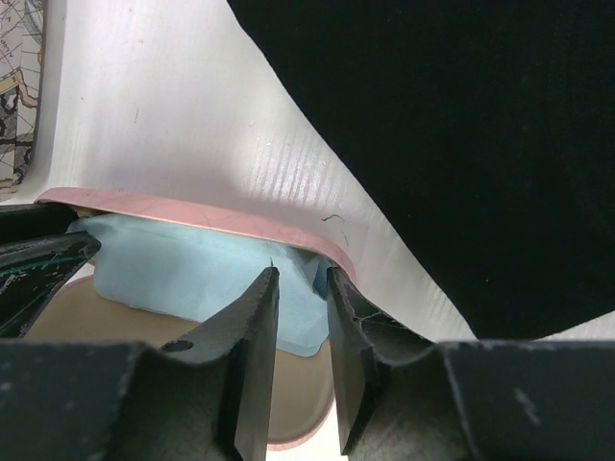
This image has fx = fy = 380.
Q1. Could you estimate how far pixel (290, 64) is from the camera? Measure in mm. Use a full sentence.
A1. The distance from the camera to pixel (290, 64) is 156mm.

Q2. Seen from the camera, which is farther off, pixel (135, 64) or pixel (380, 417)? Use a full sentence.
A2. Of pixel (135, 64) and pixel (380, 417), the one sitting further away is pixel (135, 64).

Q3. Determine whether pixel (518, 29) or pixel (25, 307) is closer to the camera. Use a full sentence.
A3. Measured from the camera, the closer of pixel (518, 29) and pixel (25, 307) is pixel (518, 29).

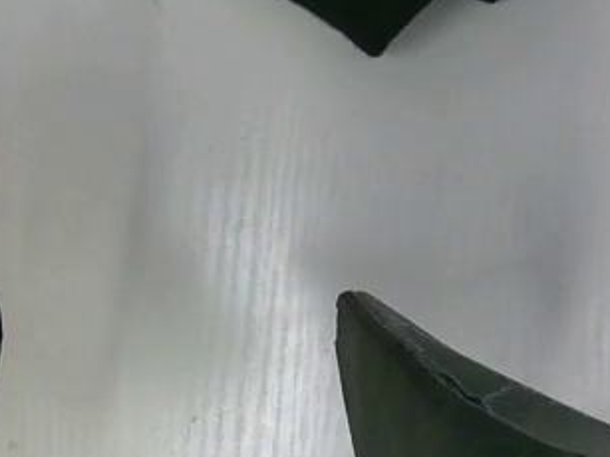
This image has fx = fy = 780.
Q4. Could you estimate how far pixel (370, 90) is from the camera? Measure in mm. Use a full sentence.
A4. The distance from the camera to pixel (370, 90) is 215mm.

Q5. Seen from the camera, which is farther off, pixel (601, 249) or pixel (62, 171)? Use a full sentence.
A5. Of pixel (601, 249) and pixel (62, 171), the one sitting further away is pixel (62, 171).

